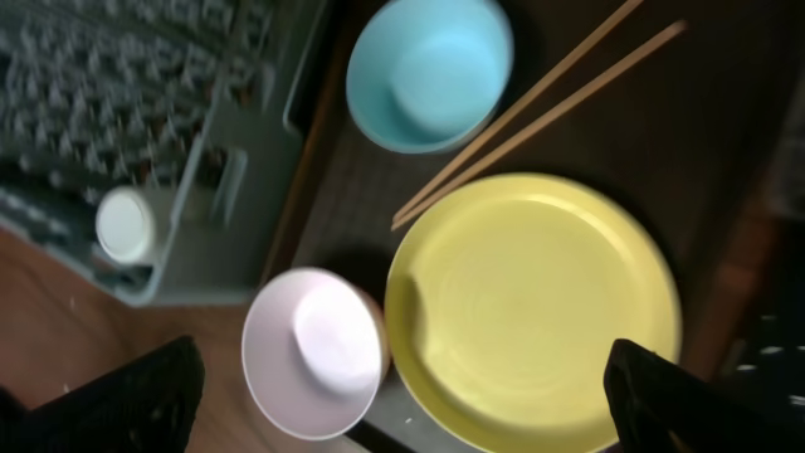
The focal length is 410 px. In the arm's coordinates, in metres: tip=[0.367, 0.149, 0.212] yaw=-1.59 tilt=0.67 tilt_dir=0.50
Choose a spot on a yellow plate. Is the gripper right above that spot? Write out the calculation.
Yellow plate: at (530, 277)
Where the gripper would land: (508, 313)
Gap right in the picture ≈ 0.016 m
Gap up in the picture ≈ 0.025 m
Picture right, in the arm's axes = (cos(yaw), sin(yaw)) = (cos(-1.59), sin(-1.59)) = (-0.019, -1.000)
Picture up, in the arm's axes = (-sin(yaw), cos(yaw)) = (1.000, -0.019)
Move = gap right * picture right + gap up * picture up = 0.016 * (-0.019, -1.000) + 0.025 * (1.000, -0.019) = (0.025, -0.016) m
Goal = tip + move = (0.367, 0.149) + (0.025, -0.016) = (0.392, 0.133) m
Length of the move = sqrt(0.025^2 + (-0.016)^2) = 0.030 m
Lined up (within 0.02 m)? 0.030 >= 0.02, so no
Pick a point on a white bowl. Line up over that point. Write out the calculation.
White bowl: at (315, 347)
Where the gripper would land: (508, 313)
Gap right in the picture ≈ -0.159 m
Gap up in the picture ≈ -0.033 m
Picture right, in the arm's axes = (cos(yaw), sin(yaw)) = (cos(-1.59), sin(-1.59)) = (-0.019, -1.000)
Picture up, in the arm's axes = (-sin(yaw), cos(yaw)) = (1.000, -0.019)
Move = gap right * picture right + gap up * picture up = -0.159 * (-0.019, -1.000) + (-0.033) * (1.000, -0.019) = (-0.030, 0.160) m
Goal = tip + move = (0.367, 0.149) + (-0.030, 0.160) = (0.337, 0.309) m
Length of the move = sqrt((-0.030)^2 + 0.160^2) = 0.163 m
Lined up before moving (within 0.02 m)? 0.163 >= 0.02, so no
